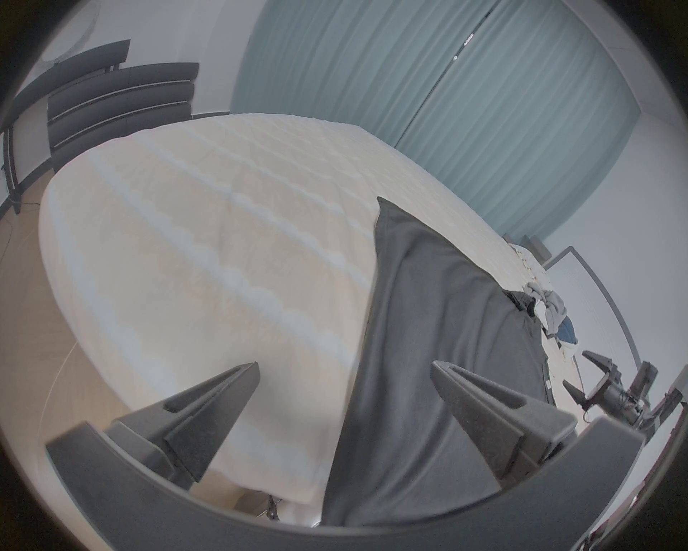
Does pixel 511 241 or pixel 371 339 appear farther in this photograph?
pixel 511 241

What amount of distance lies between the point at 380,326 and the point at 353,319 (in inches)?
0.94

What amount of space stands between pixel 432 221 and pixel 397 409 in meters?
0.398

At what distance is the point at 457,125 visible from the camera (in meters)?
0.984

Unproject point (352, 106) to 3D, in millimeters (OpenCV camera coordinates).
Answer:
(71, -1350, 1154)

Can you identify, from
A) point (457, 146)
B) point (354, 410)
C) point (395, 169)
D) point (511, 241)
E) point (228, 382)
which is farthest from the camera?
point (511, 241)

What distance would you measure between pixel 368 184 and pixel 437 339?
0.304 meters

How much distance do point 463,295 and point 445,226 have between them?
0.808 ft

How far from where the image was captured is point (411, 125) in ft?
3.599

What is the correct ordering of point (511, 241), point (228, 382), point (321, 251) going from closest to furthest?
point (228, 382) < point (321, 251) < point (511, 241)

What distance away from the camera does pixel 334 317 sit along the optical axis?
0.144 meters

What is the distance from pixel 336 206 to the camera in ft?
0.791

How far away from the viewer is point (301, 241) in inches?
6.89

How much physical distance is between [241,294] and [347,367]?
0.091 meters

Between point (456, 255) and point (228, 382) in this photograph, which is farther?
point (456, 255)

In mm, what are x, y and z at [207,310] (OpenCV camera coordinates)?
(-86, 22, 102)

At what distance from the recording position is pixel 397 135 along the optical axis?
3.934ft

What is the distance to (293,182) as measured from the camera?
23.3cm

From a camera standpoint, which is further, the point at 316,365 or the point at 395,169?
the point at 395,169

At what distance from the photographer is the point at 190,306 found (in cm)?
9.7

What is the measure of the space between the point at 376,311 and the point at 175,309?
15.2 cm

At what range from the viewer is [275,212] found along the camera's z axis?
182mm

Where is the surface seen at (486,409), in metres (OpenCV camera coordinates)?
(0.049, 0.046, 0.045)
